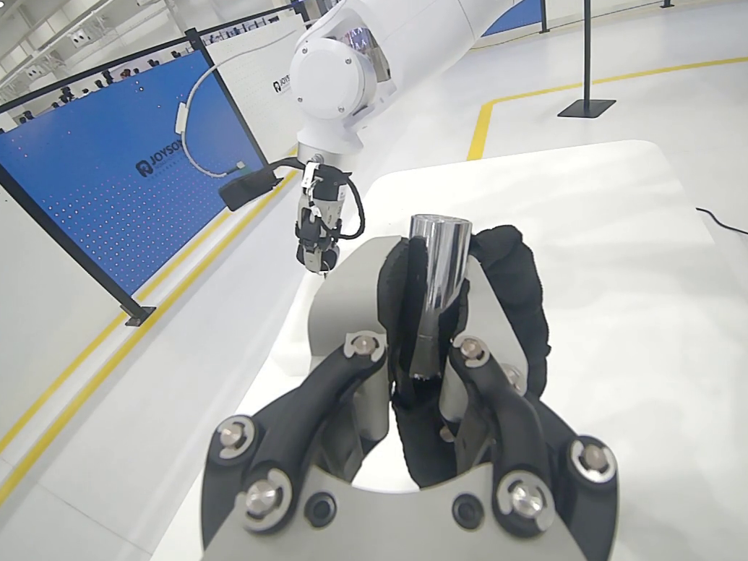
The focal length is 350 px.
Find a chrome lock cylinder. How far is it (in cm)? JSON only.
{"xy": [439, 270], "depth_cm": 10.7}
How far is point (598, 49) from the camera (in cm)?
324.6
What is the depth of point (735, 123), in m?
1.70
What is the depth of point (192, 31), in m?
2.26
